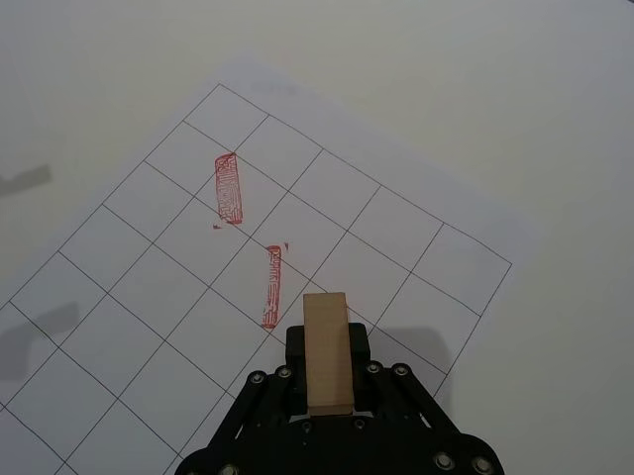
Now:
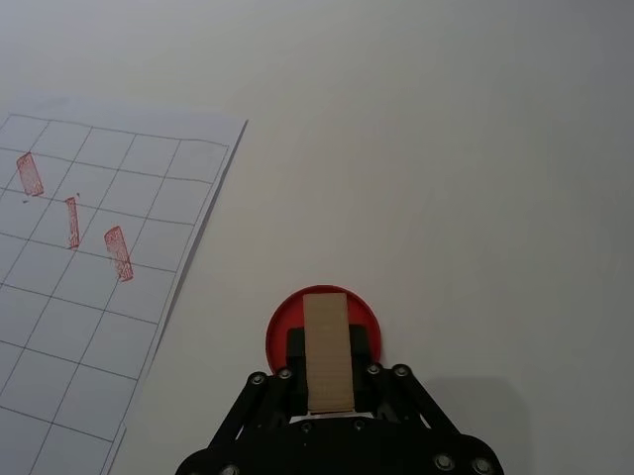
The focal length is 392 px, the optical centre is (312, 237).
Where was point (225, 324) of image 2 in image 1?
out of view
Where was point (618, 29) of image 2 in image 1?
out of view
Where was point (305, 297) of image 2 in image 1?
moved
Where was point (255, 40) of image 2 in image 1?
[587, 100]
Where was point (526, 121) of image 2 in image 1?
out of view
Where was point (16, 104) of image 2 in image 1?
[230, 73]
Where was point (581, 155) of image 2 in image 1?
out of view
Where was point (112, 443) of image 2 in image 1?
out of view
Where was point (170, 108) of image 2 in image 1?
[439, 164]
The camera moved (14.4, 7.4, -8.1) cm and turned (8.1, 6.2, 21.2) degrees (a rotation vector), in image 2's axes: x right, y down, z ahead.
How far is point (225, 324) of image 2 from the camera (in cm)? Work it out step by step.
Match in image 1: out of view, so can't triangulate
Estimated depth ≈ 23.6 cm
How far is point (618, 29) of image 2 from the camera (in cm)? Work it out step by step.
Match in image 1: out of view, so can't triangulate
Estimated depth ≈ 27.8 cm
